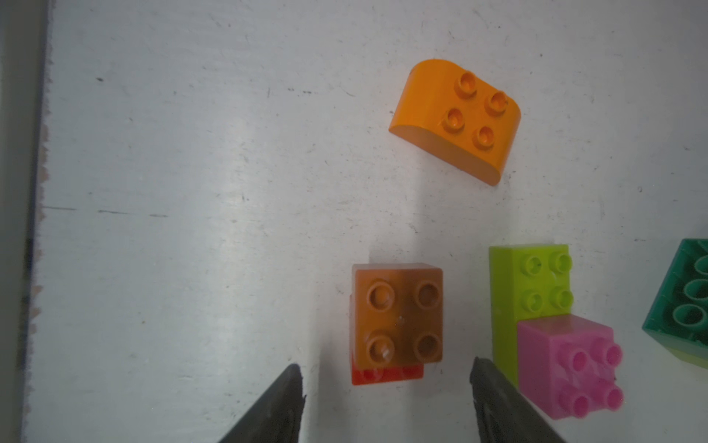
> Is the brown brick near x=398, y=312 farther from the gripper's fingertips than 0.5 inches, taking the shortest straight path? Return a boolean.
true
> Is the lime brick near x=528, y=280 more than 2 inches from the gripper's fingertips in a straight line? Return a boolean.
true
> Which direction on screen, down or up, brings the pink brick near x=574, y=364 to the curved orange brick near x=456, y=119?
up
> To bring the pink brick near x=574, y=364 to the curved orange brick near x=456, y=119, should the robot move it toward the left or the right side of the image?
left
> i'm wondering: would 3.2 inches forward leave the fingertips short of the curved orange brick near x=456, y=119? Return a boolean.
false
